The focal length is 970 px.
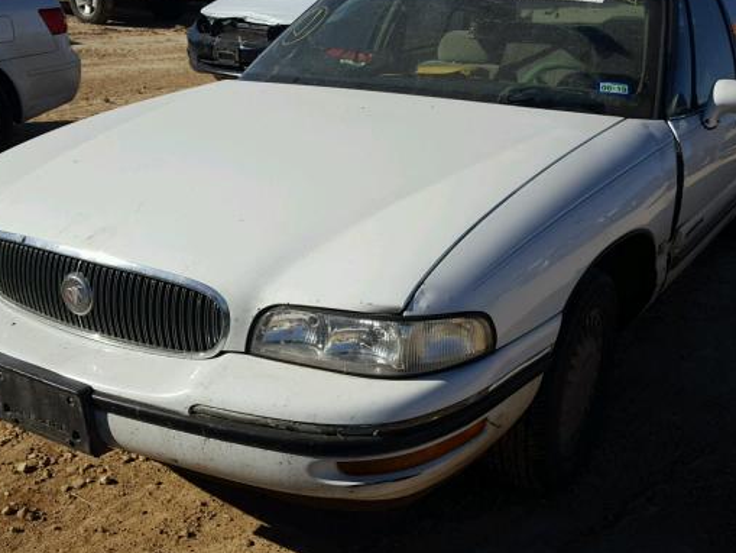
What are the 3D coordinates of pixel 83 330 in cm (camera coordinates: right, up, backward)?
(-75, -14, -255)

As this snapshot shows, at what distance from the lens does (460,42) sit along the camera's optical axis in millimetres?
3633

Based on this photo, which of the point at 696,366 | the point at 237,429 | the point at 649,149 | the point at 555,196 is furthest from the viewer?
the point at 696,366

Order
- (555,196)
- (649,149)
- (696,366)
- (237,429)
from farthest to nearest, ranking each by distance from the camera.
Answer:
(696,366) > (649,149) > (555,196) > (237,429)

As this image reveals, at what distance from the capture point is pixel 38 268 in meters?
2.61

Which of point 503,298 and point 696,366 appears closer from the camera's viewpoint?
point 503,298

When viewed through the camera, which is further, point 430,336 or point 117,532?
point 117,532

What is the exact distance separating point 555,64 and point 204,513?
1.96 metres

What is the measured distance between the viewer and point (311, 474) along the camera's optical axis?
2.23 metres

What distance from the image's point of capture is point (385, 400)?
2.19 m

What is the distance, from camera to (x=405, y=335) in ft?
7.34

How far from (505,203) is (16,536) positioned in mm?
1666

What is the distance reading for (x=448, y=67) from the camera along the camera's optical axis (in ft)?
11.9

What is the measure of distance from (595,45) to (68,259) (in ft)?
6.60

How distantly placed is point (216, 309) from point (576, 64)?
1789mm

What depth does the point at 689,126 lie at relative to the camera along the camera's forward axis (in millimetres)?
3439

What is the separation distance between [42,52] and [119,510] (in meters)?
4.55

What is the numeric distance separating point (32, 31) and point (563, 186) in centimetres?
496

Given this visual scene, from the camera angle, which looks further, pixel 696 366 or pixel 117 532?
pixel 696 366

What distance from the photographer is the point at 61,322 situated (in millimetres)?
2593

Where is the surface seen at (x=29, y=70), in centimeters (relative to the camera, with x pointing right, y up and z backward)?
(-229, 140, -652)

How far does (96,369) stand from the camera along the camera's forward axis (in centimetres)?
241

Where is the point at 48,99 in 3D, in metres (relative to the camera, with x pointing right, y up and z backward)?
(-2.23, 1.23, -6.71)
